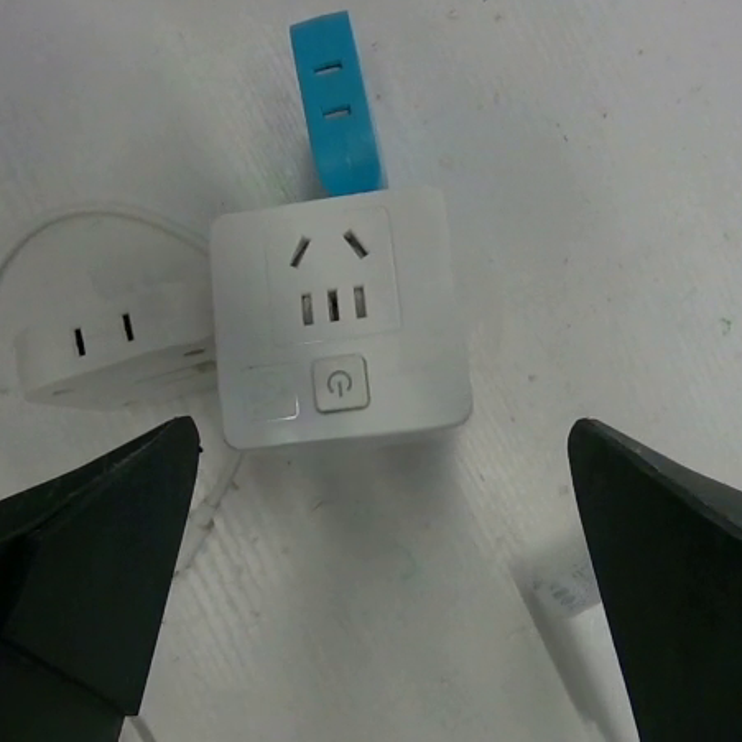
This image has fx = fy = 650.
Q1. Which sideways nudge to the white adapter is the risky one with the white socket cube at (x=338, y=318) nearby, right or left from the camera's view?
[A] right [B] left
A1. [A] right

Q2. If crop_x is updated from the white adapter's center x to the blue plug's center x, does the crop move toward the right or left?
[A] left [B] right
A2. [B] right

Q3. If you slide a card upward over the picture from the bottom, which of the white adapter or the blue plug disappears sooner?
[A] the blue plug [B] the white adapter
A3. [B] the white adapter

